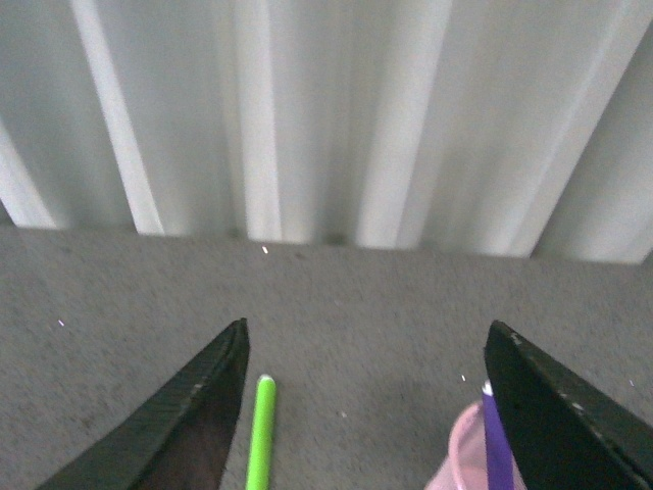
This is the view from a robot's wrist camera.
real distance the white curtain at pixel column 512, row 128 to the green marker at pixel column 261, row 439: 419mm
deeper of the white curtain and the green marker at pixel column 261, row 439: the white curtain
